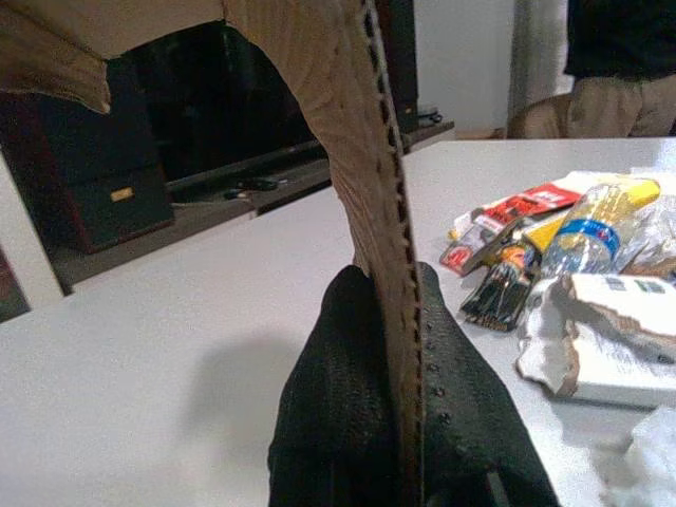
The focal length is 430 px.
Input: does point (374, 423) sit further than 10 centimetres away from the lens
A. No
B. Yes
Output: A.
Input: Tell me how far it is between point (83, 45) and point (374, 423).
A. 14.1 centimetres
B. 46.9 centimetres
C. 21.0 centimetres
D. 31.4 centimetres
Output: A.
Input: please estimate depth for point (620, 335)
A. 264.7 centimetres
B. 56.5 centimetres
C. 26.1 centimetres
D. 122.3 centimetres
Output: C.
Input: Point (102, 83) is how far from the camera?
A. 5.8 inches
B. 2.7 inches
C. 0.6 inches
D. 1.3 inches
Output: A.
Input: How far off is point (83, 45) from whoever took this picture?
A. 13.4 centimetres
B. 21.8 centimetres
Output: A.
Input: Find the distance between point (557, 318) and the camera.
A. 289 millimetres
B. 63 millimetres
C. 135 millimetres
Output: A.
